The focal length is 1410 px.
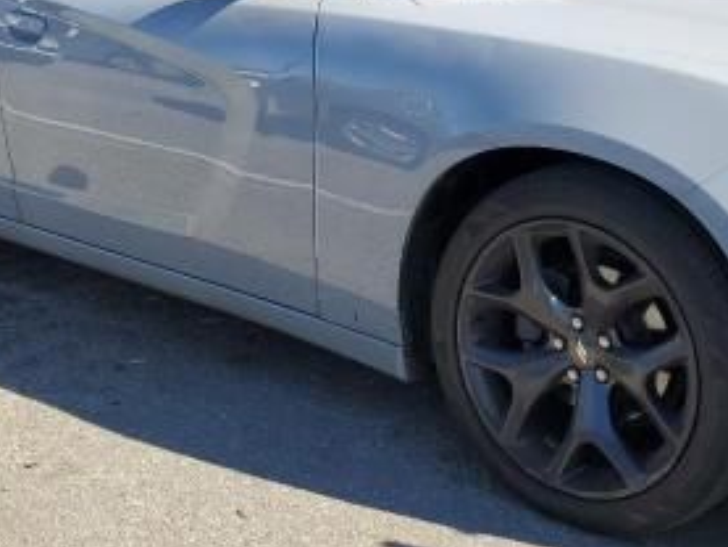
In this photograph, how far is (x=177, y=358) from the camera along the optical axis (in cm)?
415

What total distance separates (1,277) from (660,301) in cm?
274

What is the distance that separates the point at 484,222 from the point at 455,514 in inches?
26.3

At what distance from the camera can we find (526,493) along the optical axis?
320 centimetres

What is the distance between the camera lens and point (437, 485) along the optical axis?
3.38m

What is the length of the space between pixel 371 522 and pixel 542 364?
1.72 feet

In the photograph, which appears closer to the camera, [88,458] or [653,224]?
[653,224]

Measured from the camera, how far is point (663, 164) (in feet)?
9.12

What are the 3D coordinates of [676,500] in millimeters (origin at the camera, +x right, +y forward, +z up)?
(651, 2943, -471)

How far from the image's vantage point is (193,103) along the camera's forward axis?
11.9 feet

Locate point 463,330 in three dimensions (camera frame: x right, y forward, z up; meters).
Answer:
(0.23, 3.24, -0.13)

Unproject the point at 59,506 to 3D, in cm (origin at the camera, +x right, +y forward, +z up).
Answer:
(-70, 333, -53)

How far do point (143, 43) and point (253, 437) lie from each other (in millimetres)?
1073

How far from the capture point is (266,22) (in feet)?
11.5

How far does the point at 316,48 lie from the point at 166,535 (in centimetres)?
117

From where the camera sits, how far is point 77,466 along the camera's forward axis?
3520 mm

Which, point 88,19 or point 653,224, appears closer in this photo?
point 653,224

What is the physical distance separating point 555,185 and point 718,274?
410 millimetres

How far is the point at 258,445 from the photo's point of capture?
3607mm

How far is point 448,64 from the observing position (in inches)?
124
